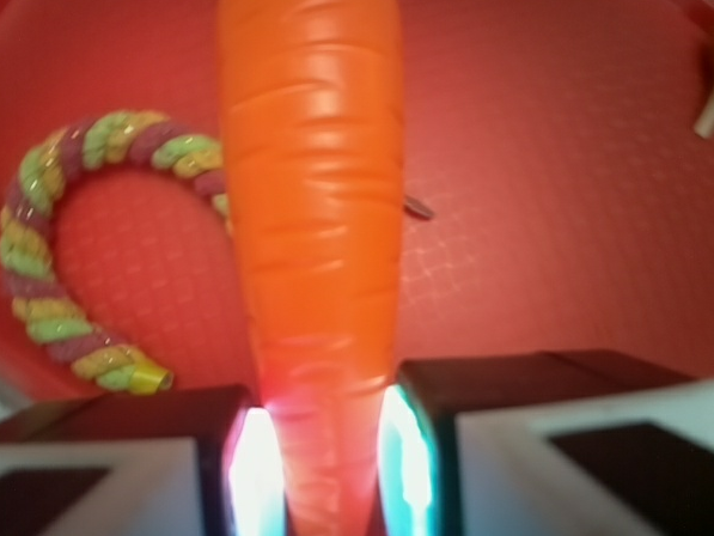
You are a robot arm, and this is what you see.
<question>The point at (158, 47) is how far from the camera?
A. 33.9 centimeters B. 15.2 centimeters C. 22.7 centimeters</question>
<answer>B</answer>
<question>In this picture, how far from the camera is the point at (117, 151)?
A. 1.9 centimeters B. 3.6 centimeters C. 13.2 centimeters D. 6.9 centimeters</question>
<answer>C</answer>
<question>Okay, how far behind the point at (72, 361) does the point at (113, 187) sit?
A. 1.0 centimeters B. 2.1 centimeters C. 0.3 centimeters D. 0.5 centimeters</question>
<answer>B</answer>
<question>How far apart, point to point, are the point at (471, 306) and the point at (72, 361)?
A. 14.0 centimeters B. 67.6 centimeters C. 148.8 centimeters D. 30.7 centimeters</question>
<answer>A</answer>
